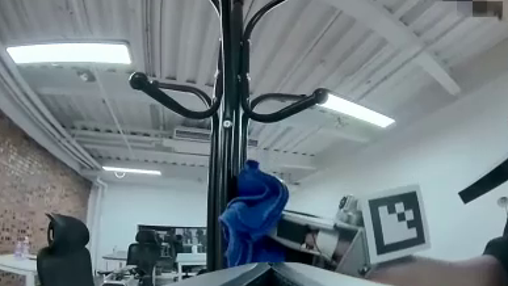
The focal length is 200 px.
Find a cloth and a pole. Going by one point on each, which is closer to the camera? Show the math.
Cloth: at (255, 213), depth: about 18.3 cm
Pole: at (229, 84), depth: about 25.3 cm
Compare the depths: 18.3 < 25.3
Closer: cloth
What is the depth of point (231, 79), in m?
0.25
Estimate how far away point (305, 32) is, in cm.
170.9
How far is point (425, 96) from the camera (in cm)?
246.7
